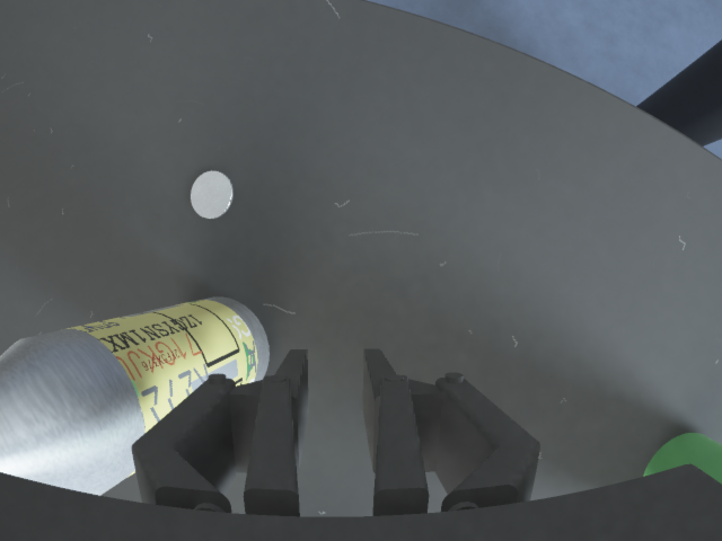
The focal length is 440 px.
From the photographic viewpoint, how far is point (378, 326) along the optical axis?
206 mm

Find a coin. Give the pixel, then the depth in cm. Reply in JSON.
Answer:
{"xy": [211, 194], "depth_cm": 21.6}

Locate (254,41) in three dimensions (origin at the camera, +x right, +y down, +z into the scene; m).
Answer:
(-0.056, -0.124, 0.210)

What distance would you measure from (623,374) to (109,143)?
1.022 feet

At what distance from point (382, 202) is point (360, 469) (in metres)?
0.135

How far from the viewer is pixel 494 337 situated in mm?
196

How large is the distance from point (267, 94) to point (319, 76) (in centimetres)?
2.9

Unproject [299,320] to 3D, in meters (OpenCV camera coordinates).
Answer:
(-0.030, 0.025, 0.213)

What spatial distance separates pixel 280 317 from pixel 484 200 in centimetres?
11.3

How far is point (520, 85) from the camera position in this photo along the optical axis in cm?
18.7

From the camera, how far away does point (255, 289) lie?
0.217 metres

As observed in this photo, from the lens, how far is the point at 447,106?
0.637 ft

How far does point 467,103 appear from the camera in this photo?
0.192 metres

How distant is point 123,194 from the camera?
0.230 meters

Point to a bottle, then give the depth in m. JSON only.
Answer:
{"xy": [76, 399], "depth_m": 0.096}

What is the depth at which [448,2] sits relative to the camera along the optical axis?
0.840m
